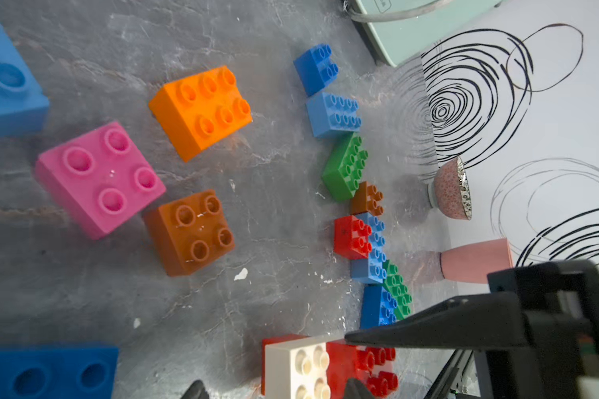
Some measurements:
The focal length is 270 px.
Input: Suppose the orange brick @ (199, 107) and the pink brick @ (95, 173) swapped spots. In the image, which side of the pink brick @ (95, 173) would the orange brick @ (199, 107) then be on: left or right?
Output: left
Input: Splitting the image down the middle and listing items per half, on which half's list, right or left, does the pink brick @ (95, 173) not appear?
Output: right
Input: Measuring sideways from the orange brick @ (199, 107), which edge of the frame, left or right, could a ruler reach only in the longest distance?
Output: right
